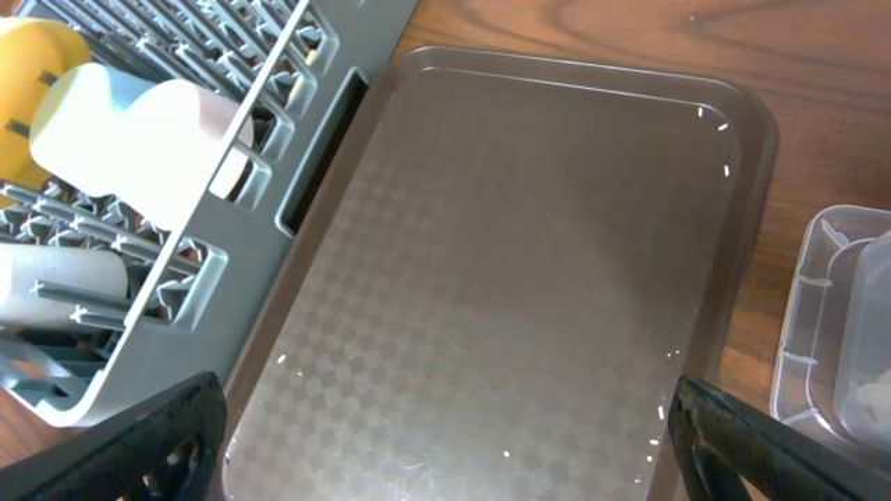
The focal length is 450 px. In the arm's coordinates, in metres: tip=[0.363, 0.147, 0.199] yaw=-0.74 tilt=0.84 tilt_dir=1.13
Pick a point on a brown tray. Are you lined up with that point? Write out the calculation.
Brown tray: pixel (499, 304)
Where the gripper would land, going straight down: (545, 420)
Error right in the picture ≈ -0.026 m
Error up in the picture ≈ 0.074 m
Picture right, in the arm's axes = (cos(yaw), sin(yaw)) = (cos(-0.74), sin(-0.74)) = (0.738, -0.674)
Picture up, in the arm's axes = (-sin(yaw), cos(yaw)) = (0.674, 0.738)
Move = error right × picture right + error up × picture up = -0.026 × (0.738, -0.674) + 0.074 × (0.674, 0.738) = (0.031, 0.072) m
Target = tip + move = (0.363, 0.147) + (0.031, 0.072) = (0.394, 0.219) m
Length of the move = √(0.031² + 0.072²) = 0.078 m
Lined up (within 0.02 m)? 0.078 ≥ 0.02, so no
